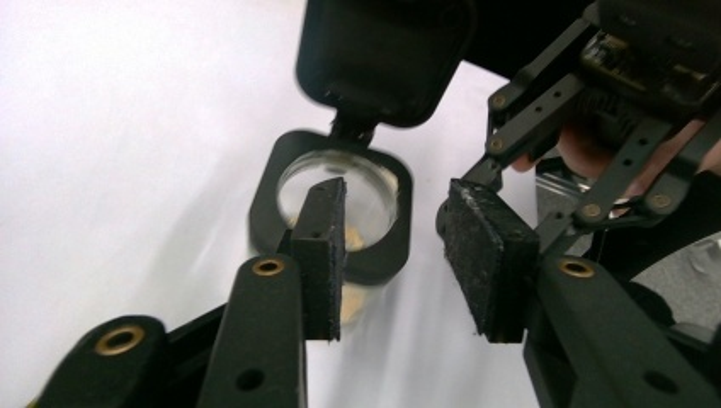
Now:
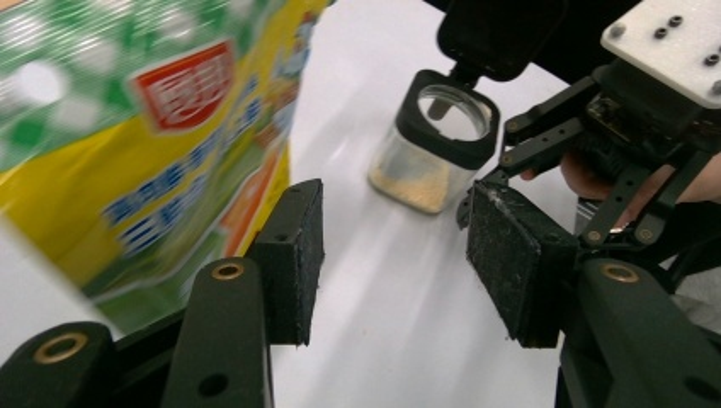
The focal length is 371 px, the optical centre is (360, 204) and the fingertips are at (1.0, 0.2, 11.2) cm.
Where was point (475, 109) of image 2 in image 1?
[375, 179]
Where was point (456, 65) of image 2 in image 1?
[337, 115]
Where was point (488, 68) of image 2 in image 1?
[386, 112]
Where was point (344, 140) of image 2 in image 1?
[211, 234]
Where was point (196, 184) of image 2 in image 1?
out of view
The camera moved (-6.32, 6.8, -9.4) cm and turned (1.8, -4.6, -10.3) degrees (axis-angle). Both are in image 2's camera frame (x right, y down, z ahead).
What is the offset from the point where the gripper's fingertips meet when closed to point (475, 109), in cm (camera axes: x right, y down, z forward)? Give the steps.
Match in image 1: (375, 179)
Lens distortion: small
Without the rotation = (375, 179) rotated by (-1.8, 4.6, 10.3) degrees = (408, 196)
Shift in y = 196 − 109 = 87 px
Pixels from centre = 196 − 204 = -8 px
Depth = (focal length × move down − pixels from centre × move ahead) ÷ shift = (371 × 6.8 − (-8) × (-9.4)) ÷ 87 = (2522.8 − 75.2) ÷ 87 = 2447.6 ÷ 87 = 28.1 cm
Right of the camera = (x − centre x) × depth ÷ focal length = (475 − 360) × 28.1 ÷ 371 = 8.7 cm
Down from the camera = (y − centre y) × depth ÷ focal length = (109 − 204) × 28.1 ÷ 371 = -7.2 cm
Offset = (right, down, depth) − fingertips = (8.7, -7.2, 28.1) − (1.0, 0.2, 11.2) = (7.7, -7.4, 16.9) cm
If I closed now, would that point be between the fingertips? no
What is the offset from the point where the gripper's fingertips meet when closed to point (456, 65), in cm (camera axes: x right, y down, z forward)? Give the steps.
Match in image 1: (337, 115)
Lens distortion: small
Without the rotation = (337, 115) rotated by (-1.8, 4.6, 10.3) degrees = (382, 127)
Shift in x = 382 − 456 = -74 px
Pixels from centre = 382 − 360 = 22 px
Depth = (focal length × move right − pixels from centre × move ahead) ÷ shift = (371 × (-6.32) − 22 × (-9.4)) ÷ (-74) = (-2344.72 − (-206.8)) ÷ (-74) = -2137.92 ÷ (-74) = 28.9 cm
Right of the camera = (x − centre x) × depth ÷ focal length = (456 − 360) × 28.9 ÷ 371 = 7.5 cm
Down from the camera = (y − centre y) × depth ÷ focal length = (65 − 204) × 28.9 ÷ 371 = -10.8 cm
Offset = (right, down, depth) − fingertips = (7.5, -10.8, 28.9) − (1.0, 0.2, 11.2) = (6.5, -11.0, 17.7) cm
If I closed now, would that point be between the fingertips? no
